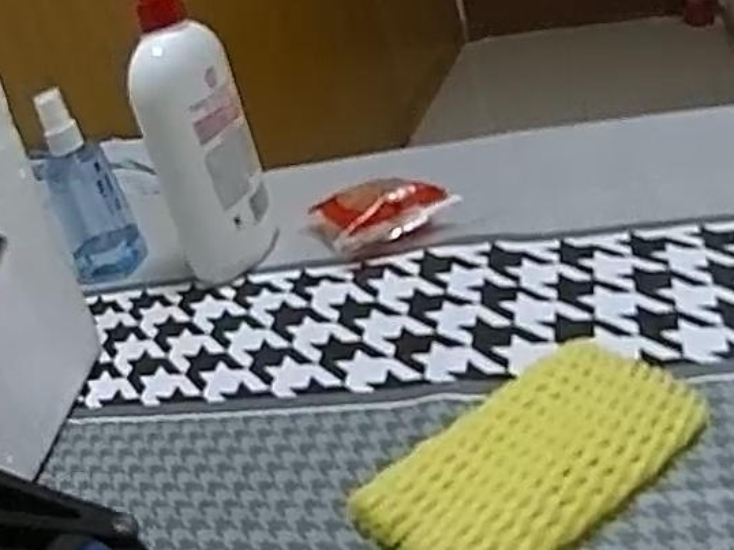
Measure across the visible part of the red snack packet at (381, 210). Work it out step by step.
Actual size ≈ 7.5 cm
Opposite edges: (319, 232), (443, 190)
Apparent size = √((443 - 319)² + (232 - 190)²) = 131 px
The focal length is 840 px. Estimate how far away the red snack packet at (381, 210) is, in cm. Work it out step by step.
Distance from the camera = focal length × actual size / apparent size = 840 × 7.5 / 131 = 48.1 cm
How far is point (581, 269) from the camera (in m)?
0.401
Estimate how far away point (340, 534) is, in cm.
28.0
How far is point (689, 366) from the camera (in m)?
0.320
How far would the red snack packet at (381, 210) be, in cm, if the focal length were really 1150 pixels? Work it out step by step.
Distance from the camera = focal length × actual size / apparent size = 1150 × 7.5 / 131 = 65.8 cm
